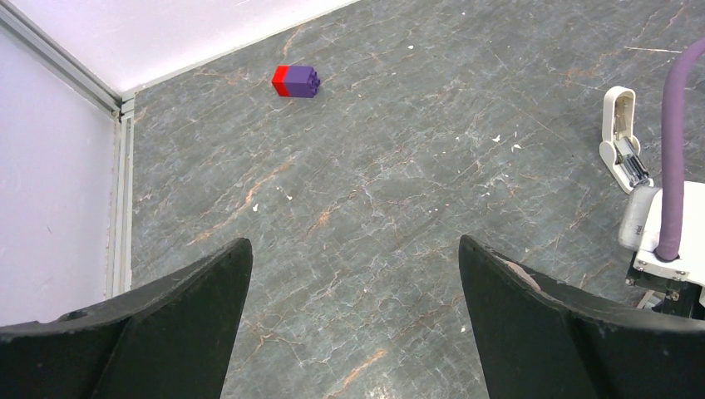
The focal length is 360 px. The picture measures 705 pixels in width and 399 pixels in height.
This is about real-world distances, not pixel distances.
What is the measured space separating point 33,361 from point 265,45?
0.637m

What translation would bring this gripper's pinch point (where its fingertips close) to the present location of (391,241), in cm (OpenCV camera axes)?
(4.0, 2.7, 25.7)

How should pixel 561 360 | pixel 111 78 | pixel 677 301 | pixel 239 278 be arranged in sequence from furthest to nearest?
pixel 111 78, pixel 677 301, pixel 239 278, pixel 561 360

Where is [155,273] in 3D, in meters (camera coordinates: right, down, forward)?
(-0.260, 0.094, 0.456)

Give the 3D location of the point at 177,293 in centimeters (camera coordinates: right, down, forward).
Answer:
(-4.5, 2.3, 8.8)

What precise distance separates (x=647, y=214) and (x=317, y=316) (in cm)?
30.3

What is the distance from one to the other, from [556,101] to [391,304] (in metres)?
0.317

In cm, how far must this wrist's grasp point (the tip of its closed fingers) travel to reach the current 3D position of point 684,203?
17.7

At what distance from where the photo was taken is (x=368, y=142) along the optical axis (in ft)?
1.549

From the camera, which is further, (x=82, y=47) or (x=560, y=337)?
(x=82, y=47)

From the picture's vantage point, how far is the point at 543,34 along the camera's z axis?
48.9 centimetres

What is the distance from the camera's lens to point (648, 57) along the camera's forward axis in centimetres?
43.8

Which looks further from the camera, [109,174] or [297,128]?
[109,174]

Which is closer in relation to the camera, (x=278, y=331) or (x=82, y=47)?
(x=278, y=331)

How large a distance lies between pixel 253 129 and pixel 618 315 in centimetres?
51.7

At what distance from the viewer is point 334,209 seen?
44.1 cm

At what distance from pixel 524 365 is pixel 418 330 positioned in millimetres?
283

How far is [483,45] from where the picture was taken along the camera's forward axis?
0.503 metres

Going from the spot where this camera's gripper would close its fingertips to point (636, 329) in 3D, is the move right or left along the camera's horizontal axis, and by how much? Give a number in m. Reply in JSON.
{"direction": "right", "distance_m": 0.046}

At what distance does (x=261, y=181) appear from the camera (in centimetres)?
48.3

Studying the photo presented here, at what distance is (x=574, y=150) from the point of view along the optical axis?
15.99 inches

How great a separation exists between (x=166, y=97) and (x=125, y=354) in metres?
0.638

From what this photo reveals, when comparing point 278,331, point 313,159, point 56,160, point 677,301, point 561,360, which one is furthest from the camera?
point 56,160

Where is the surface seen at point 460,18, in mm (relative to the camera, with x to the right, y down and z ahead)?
(154, -273, 535)

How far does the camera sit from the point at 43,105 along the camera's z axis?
0.528 m

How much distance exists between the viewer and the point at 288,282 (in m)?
0.412

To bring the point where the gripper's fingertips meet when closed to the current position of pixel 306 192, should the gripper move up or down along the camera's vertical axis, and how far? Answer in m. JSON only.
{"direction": "up", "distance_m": 0.029}
